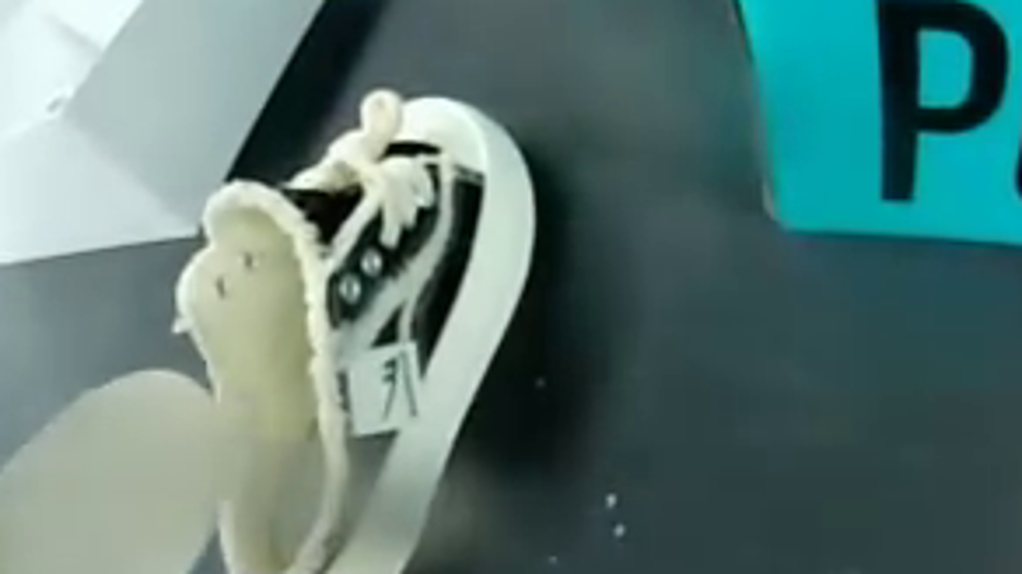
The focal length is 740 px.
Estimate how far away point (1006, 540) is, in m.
0.202
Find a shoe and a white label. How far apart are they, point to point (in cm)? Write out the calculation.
Shoe: at (348, 299), depth ~ 27.4 cm
White label: at (379, 386), depth ~ 29.0 cm
Offset in the image plane ~ 3.4 cm
Depth offset = 29.0 - 27.4 = 1.6 cm
Straight-line distance = sqrt(offset in the image plane**2 + depth offset**2) = sqrt(3.4**2 + 1.6**2) = 3.8 cm
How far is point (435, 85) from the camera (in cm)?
46.3
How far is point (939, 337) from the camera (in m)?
0.246
